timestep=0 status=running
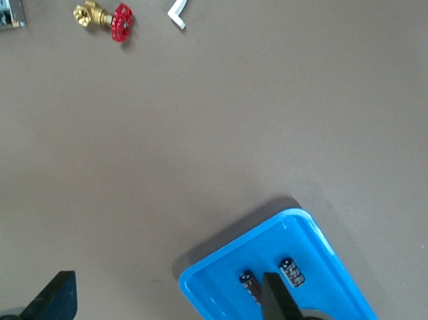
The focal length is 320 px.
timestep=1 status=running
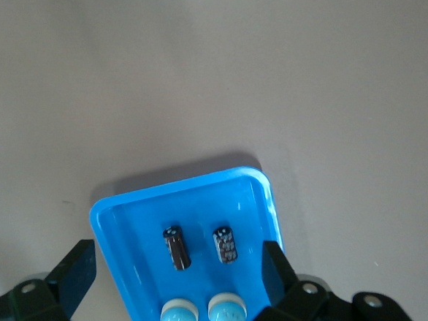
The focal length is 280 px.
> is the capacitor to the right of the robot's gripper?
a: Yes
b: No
b
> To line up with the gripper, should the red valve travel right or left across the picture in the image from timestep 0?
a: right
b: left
a
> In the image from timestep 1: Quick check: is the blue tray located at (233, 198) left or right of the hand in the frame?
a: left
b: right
b
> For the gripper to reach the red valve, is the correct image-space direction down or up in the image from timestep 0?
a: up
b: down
a
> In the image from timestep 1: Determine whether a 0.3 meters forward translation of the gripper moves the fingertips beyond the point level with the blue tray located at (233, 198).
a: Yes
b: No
a
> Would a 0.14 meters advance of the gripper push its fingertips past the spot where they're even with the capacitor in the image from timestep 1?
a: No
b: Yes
a
